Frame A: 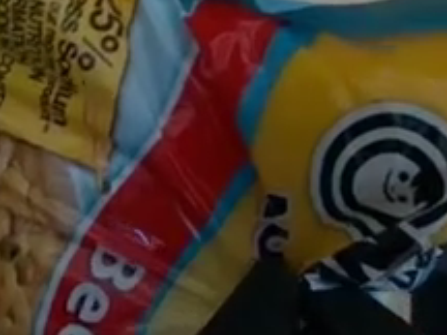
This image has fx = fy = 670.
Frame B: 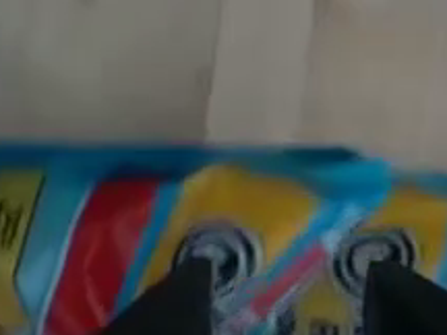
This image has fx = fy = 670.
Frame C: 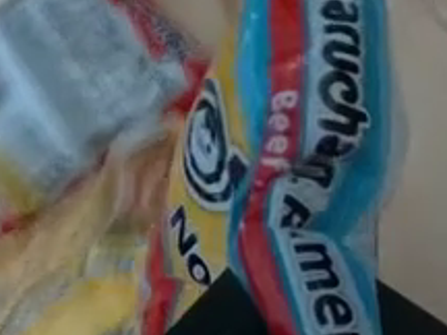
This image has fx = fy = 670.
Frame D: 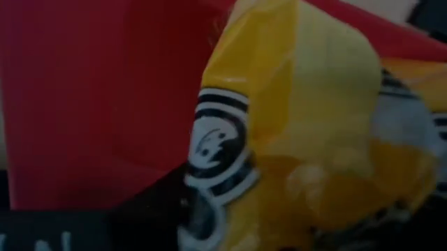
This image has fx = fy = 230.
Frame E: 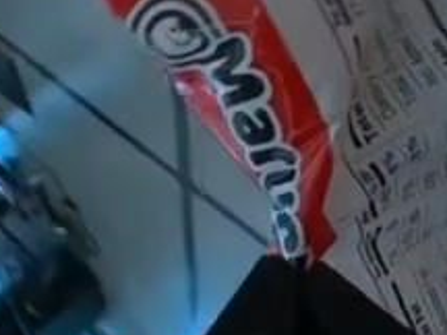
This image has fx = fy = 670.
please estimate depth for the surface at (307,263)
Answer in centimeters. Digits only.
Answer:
10.2
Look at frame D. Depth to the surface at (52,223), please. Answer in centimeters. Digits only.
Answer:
3.3
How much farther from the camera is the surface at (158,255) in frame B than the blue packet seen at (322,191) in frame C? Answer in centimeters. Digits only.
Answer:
4.5
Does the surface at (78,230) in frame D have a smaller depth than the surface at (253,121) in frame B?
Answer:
yes
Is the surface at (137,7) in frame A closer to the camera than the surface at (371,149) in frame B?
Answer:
yes
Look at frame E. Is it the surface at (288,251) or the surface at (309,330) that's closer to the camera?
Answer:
surface at (309,330)
